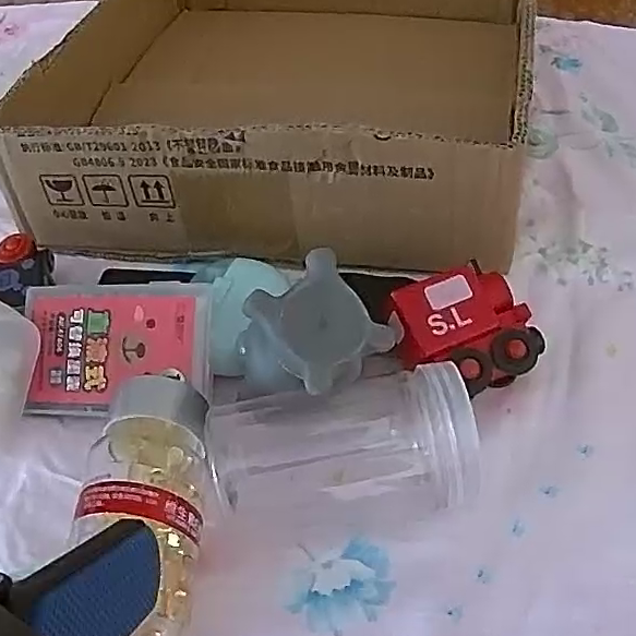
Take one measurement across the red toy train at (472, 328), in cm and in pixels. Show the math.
Physical size ≈ 5.6 cm
Opposite edges: (398, 354), (529, 309)
Size in the image = sqrt((529 - 398)^2 + (354 - 309)^2) = 139 px
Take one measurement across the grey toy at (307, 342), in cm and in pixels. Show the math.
Physical size ≈ 4.1 cm
Opposite edges: (267, 292), (341, 384)
Size in the image = sqrt((341 - 267)^2 + (384 - 292)^2) = 118 px
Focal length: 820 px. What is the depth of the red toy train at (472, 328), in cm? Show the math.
Depth = focal length * physical size / size in the image = 820 * 5.6 / 139 = 33.0 cm
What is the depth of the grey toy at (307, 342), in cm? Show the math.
Depth = focal length * physical size / size in the image = 820 * 4.1 / 118 = 28.5 cm
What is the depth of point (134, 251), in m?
0.38
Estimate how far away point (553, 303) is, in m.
0.37
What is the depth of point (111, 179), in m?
0.34
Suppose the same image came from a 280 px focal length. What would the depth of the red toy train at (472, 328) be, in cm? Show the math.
Depth = focal length * physical size / size in the image = 280 * 5.6 / 139 = 11.3 cm
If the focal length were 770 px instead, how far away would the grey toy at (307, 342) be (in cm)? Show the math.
Depth = focal length * physical size / size in the image = 770 * 4.1 / 118 = 26.8 cm
